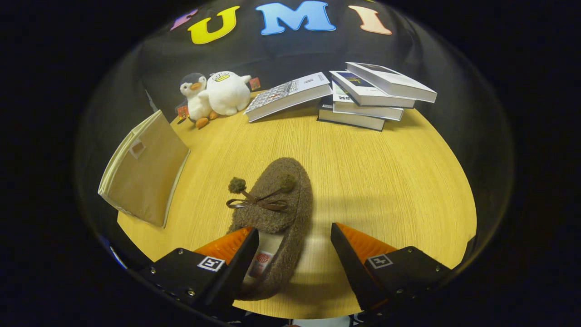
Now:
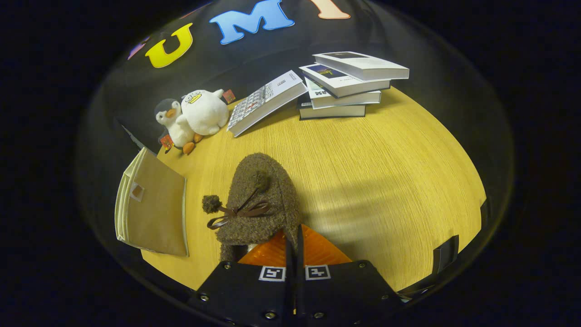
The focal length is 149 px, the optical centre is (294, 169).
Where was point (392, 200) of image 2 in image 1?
[388, 217]
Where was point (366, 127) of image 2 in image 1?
[380, 141]
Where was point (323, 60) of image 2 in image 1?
[354, 69]
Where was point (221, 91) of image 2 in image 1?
[249, 77]
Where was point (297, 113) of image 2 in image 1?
[316, 113]
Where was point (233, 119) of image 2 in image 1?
[252, 105]
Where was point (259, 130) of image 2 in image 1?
[275, 121]
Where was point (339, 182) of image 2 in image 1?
[340, 187]
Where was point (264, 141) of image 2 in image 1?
[276, 132]
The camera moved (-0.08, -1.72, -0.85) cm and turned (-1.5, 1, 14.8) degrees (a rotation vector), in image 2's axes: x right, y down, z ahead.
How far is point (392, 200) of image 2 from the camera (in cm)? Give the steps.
Same point in image 1: (388, 217)
Lens distortion: too large to triangulate
Depth ≈ 20.3 cm
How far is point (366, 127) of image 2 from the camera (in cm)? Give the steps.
Same point in image 1: (380, 141)
Lens distortion: too large to triangulate
Depth ≈ 29.3 cm
